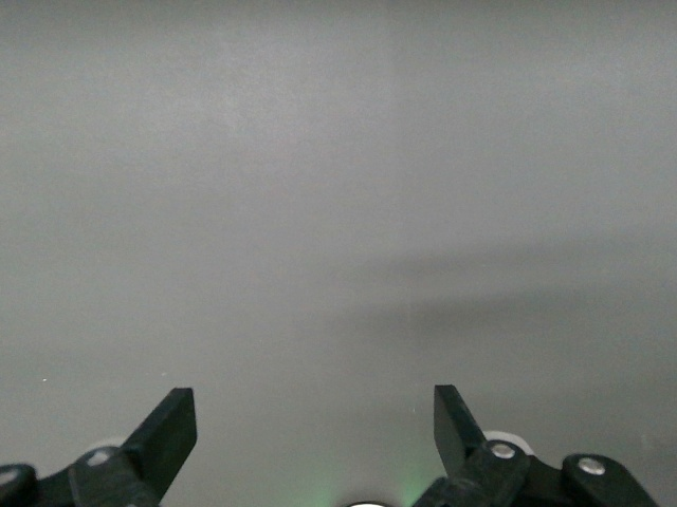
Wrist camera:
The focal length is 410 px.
Question: what is distance of the spot at (463, 461) to the camera
A: 0.06 meters
B: 0.11 meters
Answer: B

Question: What's the camera's distance to the spot at (581, 316)?
A: 0.59 meters
B: 1.79 meters
C: 1.03 meters
Answer: A

Question: What is the depth value of the spot at (216, 171)?
A: 0.56 meters
B: 0.89 meters
Answer: A

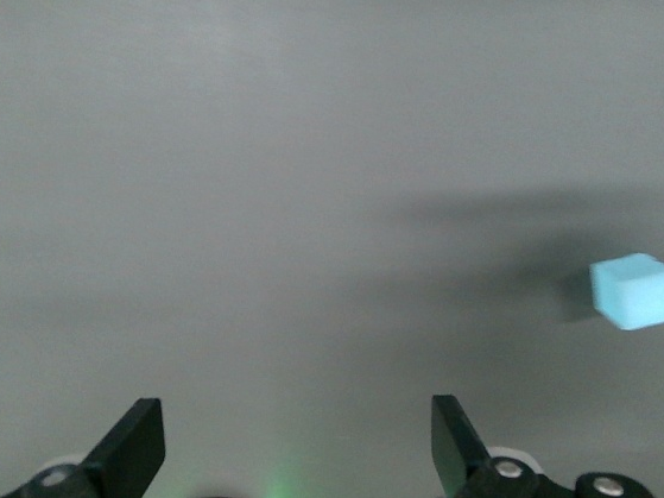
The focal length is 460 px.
Question: what is distance of the spot at (544, 246) to the camera
A: 1.20 meters
B: 0.81 meters
C: 0.55 meters
D: 1.77 meters
Answer: C

Question: What's the camera's distance to the spot at (190, 437)?
A: 0.66 meters
B: 0.40 meters
C: 0.24 meters
D: 0.15 meters
Answer: A

Question: What is the depth value of the spot at (403, 452)?
A: 0.65 meters
B: 0.30 meters
Answer: A

